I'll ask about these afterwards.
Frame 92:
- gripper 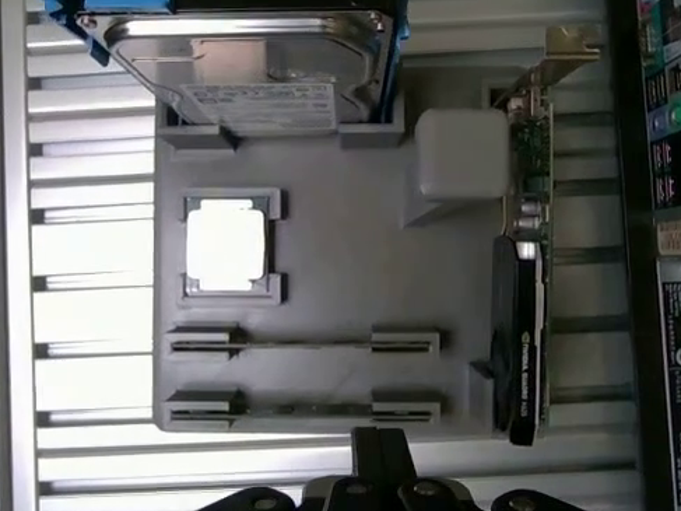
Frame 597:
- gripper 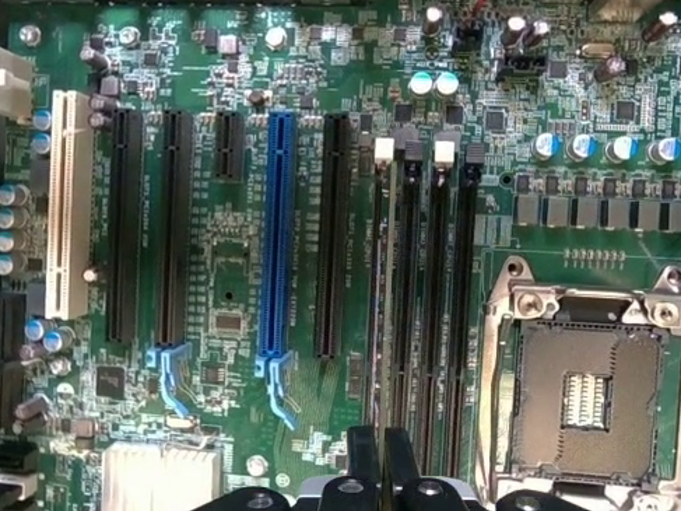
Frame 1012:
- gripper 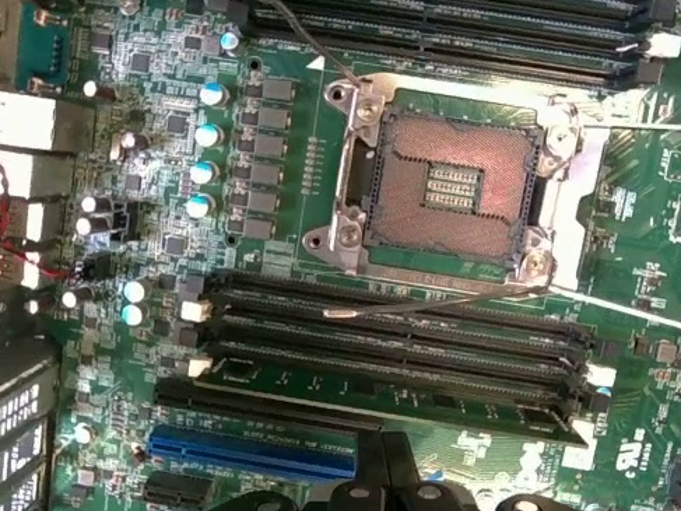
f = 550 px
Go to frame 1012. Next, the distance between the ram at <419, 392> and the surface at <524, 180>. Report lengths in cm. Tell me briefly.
About 8.9 cm.
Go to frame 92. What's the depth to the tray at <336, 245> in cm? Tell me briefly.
Somewhere near 31.1 cm.
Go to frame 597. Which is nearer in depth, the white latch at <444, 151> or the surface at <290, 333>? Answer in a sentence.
The nearer one is the white latch at <444, 151>.
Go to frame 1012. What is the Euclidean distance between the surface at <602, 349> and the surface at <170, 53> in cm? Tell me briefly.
19.2 cm
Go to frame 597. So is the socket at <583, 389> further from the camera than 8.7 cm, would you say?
yep
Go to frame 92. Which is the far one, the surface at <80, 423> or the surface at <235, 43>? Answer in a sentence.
The surface at <80, 423> is further away.
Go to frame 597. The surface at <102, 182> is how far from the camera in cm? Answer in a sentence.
That's 21.7 cm.
